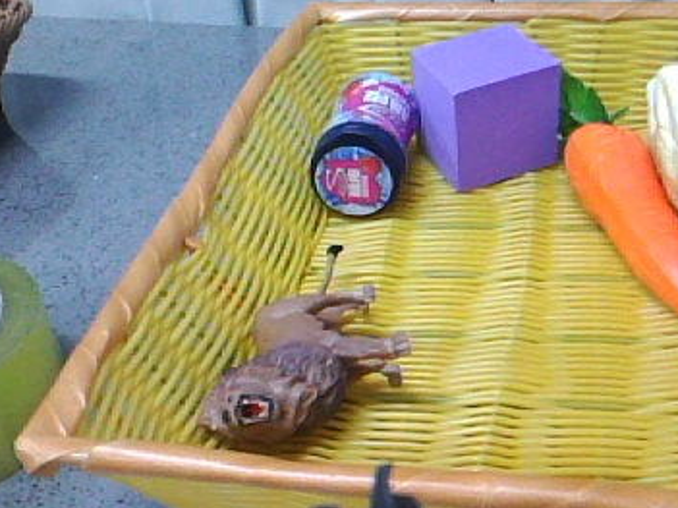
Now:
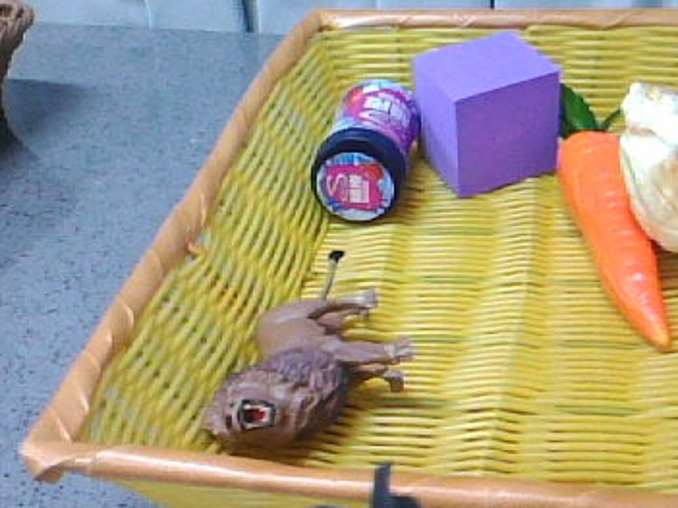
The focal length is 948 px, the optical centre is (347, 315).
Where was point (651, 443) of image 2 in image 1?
[652, 438]
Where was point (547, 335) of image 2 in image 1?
[547, 329]
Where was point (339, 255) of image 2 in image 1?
[337, 250]
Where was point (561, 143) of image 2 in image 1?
[563, 137]
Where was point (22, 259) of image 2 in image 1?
[20, 254]
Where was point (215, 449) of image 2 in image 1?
[213, 444]
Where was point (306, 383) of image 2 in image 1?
[304, 378]
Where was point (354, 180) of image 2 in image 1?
[353, 174]
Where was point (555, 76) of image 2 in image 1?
[555, 69]
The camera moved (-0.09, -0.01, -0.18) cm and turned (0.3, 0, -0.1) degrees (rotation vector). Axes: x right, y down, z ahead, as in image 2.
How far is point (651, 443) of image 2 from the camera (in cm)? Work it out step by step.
Same point in image 1: (652, 438)
Lens distortion: small
Without the rotation = (652, 438) rotated by (-0.3, 0, 0.1) degrees = (652, 444)
Disparity in x = 652 - 651 = 1 px, too small to triangulate
Estimated depth ~ 35.7 cm
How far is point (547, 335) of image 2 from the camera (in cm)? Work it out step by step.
Same point in image 1: (547, 329)
Lens distortion: small
Without the rotation = (547, 329) rotated by (-0.3, 0, 0.1) degrees = (547, 334)
Disparity in y = 334 - 335 = -1 px, too small to triangulate
Estimated depth ~ 41.3 cm
